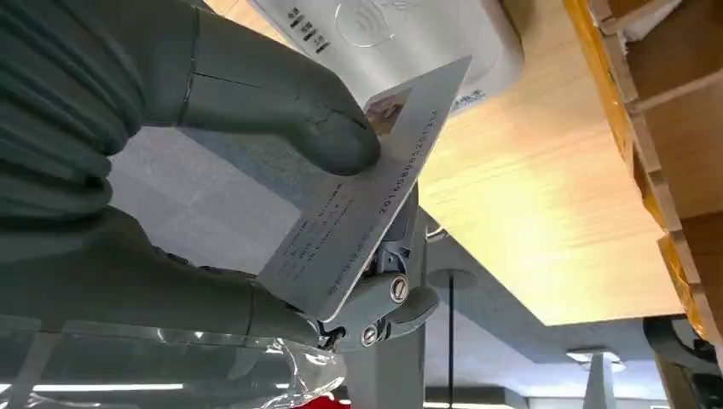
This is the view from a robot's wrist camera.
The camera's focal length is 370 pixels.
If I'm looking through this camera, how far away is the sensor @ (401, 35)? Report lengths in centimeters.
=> 17 cm.
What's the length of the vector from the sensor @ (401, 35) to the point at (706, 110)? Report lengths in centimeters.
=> They're about 13 cm apart.
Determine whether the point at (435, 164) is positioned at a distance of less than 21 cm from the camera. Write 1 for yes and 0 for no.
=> 0
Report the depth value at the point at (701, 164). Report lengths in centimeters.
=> Estimated at 15 cm.
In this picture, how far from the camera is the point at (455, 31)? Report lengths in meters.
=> Looks like 0.16 m.
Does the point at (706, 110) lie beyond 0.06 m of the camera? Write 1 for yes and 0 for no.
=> 1
